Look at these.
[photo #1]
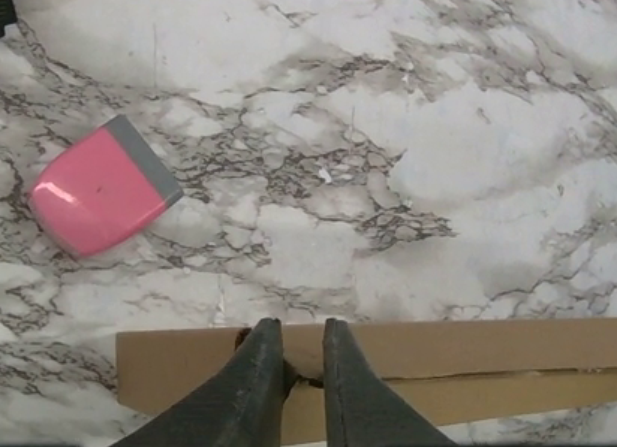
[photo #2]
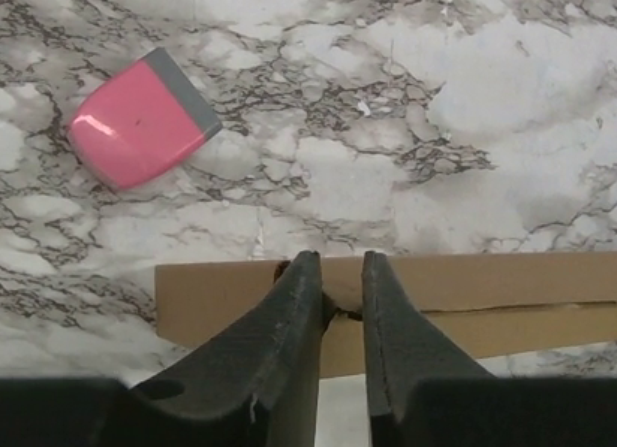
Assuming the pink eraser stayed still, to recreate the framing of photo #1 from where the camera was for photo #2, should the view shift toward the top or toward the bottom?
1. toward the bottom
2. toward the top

2.

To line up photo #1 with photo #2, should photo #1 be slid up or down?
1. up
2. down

1.

